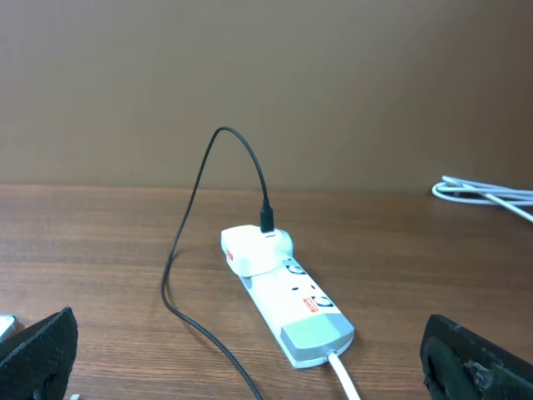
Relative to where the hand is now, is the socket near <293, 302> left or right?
Pretty sure it's right.
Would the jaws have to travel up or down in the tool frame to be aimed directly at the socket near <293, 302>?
It's down.
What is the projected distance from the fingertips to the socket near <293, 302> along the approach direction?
That'd be 19.6 centimetres.
